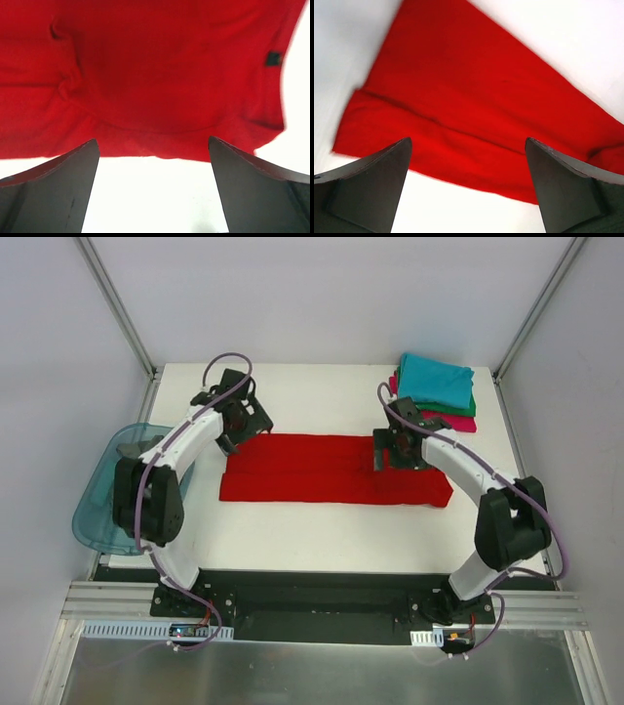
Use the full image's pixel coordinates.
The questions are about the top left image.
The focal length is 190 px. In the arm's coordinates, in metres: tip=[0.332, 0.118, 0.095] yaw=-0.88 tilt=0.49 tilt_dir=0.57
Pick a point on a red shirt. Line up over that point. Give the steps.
Red shirt: at (145, 72)
Going straight down, the gripper lands at: (150, 108)
Error right in the picture ≈ -0.005 m
Error up in the picture ≈ 0.041 m
Picture right, in the arm's axes = (cos(yaw), sin(yaw)) = (cos(-0.88), sin(-0.88)) = (0.637, -0.771)
Picture up, in the arm's axes = (-sin(yaw), cos(yaw)) = (0.771, 0.637)
Move = error right · picture right + error up · picture up = -0.005 · (0.637, -0.771) + 0.041 · (0.771, 0.637) = (0.028, 0.030) m
Goal = tip + move = (0.332, 0.118) + (0.028, 0.030) = (0.360, 0.148) m
Length of the move = √(0.028² + 0.030²) = 0.041 m
Lined up before moving (within 0.02 m)? 0.041 ≥ 0.02, so no
